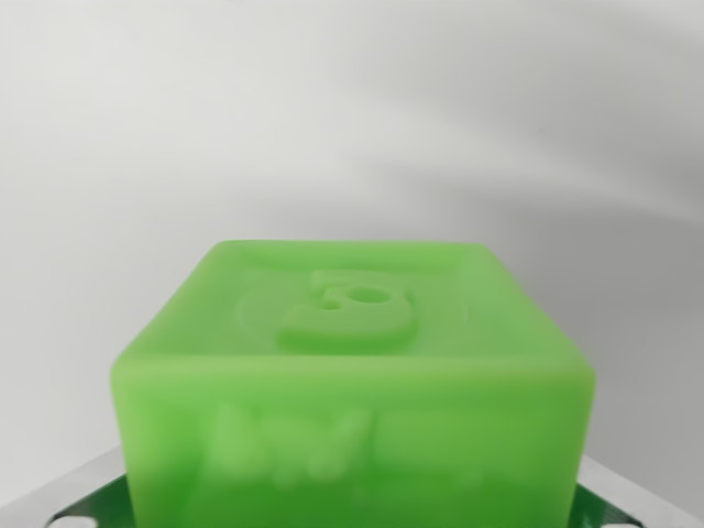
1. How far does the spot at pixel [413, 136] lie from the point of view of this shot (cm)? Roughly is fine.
23 centimeters
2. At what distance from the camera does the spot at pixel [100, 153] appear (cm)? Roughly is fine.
23 centimeters
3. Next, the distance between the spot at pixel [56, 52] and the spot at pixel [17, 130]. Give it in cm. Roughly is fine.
4 centimeters
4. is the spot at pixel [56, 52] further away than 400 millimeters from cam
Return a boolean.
false
